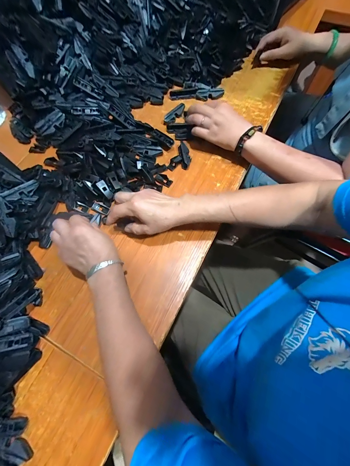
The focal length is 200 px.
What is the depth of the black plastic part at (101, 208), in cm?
44.2
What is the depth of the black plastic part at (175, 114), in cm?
52.1
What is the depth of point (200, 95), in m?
0.535
